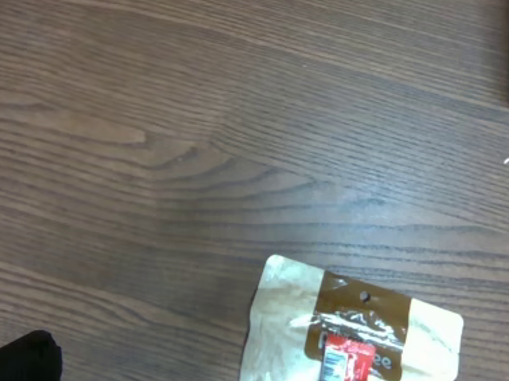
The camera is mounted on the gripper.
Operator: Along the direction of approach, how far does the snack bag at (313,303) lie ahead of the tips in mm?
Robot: 183
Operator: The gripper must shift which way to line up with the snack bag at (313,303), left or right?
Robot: right
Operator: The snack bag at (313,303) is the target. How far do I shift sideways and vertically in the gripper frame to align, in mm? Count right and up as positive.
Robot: 19, -133
